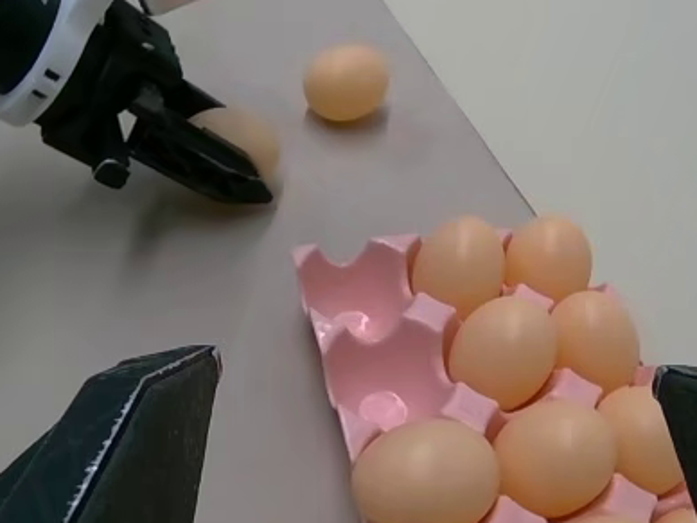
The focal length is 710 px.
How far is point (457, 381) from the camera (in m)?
0.27
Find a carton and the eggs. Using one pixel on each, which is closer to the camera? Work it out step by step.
Carton: at (365, 358), depth ≈ 28.2 cm
Eggs: at (428, 478), depth ≈ 21.1 cm
Depths: 21.1 < 28.2
Closer to the camera: eggs
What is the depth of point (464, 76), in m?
0.47
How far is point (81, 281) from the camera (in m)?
0.30
